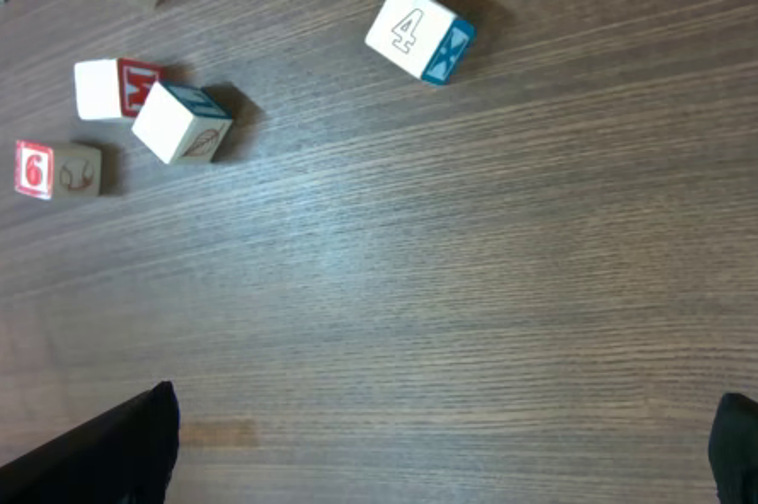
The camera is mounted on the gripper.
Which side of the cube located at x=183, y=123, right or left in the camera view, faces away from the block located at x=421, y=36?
left
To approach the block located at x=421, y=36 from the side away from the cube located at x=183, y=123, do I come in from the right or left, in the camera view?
right
